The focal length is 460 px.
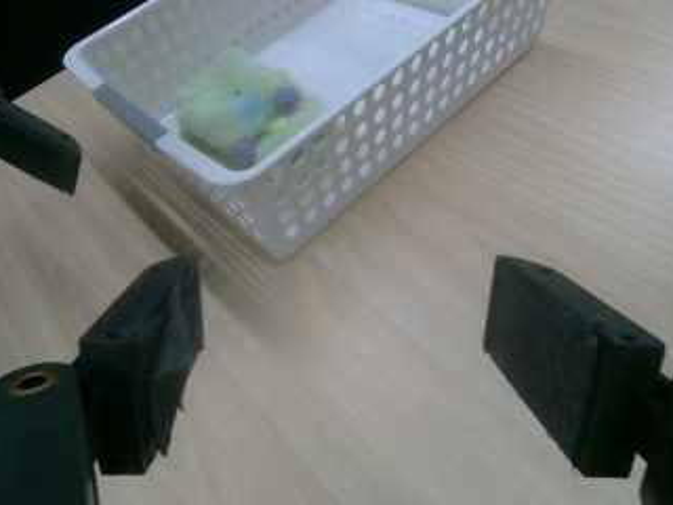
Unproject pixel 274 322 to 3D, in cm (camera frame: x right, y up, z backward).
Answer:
(-3.5, -3.9, -25.4)

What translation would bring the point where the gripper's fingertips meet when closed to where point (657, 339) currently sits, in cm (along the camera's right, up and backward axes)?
(4.7, -0.6, 4.3)

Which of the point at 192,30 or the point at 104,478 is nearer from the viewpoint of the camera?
the point at 104,478

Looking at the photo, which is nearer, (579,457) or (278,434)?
(579,457)

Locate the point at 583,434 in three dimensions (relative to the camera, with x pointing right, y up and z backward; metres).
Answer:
(0.039, -0.029, -0.074)

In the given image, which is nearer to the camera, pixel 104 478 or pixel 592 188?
pixel 104 478

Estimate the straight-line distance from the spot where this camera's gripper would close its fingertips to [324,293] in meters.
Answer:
0.149

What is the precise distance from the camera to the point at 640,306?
0.763 feet

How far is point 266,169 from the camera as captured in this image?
0.207m

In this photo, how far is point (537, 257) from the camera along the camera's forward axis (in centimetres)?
25.5

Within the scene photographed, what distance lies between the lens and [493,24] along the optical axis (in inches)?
11.04

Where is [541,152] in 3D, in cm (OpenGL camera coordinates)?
(12.8, 6.3, -29.5)

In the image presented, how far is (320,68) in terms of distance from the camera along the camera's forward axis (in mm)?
382

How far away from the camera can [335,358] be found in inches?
9.36

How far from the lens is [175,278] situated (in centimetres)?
8.6

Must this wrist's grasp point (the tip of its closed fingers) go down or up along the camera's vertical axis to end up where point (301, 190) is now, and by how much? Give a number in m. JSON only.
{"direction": "up", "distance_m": 0.039}

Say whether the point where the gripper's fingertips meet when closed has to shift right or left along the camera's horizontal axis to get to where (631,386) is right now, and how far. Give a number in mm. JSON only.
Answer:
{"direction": "right", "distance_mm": 43}

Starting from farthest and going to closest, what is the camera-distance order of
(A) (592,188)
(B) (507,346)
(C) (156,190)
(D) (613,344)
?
1. (C) (156,190)
2. (A) (592,188)
3. (B) (507,346)
4. (D) (613,344)

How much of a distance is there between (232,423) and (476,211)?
0.181m

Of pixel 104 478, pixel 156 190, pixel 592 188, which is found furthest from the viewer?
pixel 156 190

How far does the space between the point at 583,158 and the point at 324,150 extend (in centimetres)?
16.4

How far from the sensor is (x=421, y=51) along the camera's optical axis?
242 millimetres

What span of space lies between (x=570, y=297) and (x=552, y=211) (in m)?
0.209

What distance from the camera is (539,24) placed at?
32.7cm

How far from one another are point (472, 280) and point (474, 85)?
14.3 cm

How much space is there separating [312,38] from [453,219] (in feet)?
0.768

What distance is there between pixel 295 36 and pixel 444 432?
14.01 inches
